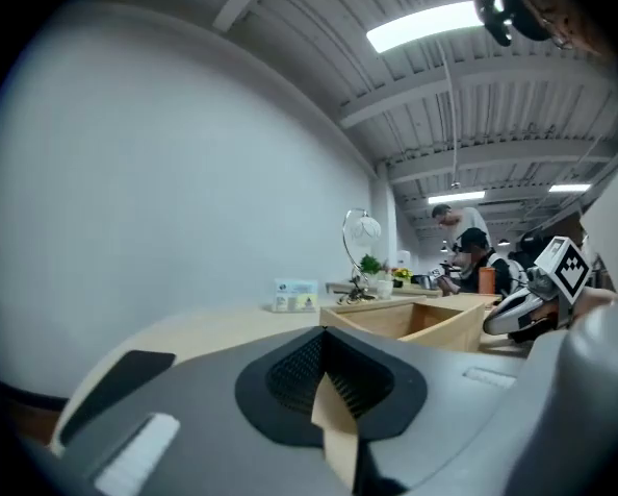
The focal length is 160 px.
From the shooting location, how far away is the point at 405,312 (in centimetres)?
23.0

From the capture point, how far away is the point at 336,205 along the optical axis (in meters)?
1.821

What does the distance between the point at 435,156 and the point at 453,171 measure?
0.450 m

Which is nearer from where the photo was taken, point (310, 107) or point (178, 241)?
point (178, 241)

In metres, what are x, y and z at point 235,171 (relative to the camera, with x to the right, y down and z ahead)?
(-0.483, -0.501, 0.934)

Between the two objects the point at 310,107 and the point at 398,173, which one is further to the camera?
the point at 398,173

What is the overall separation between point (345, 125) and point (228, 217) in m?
2.011

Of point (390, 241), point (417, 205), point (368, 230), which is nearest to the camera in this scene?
point (368, 230)

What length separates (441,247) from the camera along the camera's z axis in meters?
3.892

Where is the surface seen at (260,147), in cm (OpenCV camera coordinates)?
(-37.4, -76.1, 106.5)

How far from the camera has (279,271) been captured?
119.0cm

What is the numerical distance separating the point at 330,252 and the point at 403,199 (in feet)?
12.340

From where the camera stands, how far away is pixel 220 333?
0.826 feet

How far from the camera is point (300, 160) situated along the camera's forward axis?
1.383 meters

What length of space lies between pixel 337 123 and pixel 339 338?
2474 millimetres

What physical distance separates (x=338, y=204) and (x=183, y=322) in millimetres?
1836

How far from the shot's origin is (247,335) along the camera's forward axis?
26.5 centimetres

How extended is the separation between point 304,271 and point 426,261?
4.541 meters

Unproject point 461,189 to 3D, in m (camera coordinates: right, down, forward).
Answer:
(3.640, -1.476, 2.699)

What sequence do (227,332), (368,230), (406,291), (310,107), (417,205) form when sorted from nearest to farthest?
(227,332) → (368,230) → (406,291) → (310,107) → (417,205)

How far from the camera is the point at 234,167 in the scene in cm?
92.7

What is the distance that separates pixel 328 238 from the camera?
1.672m

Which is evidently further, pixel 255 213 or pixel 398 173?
pixel 398 173
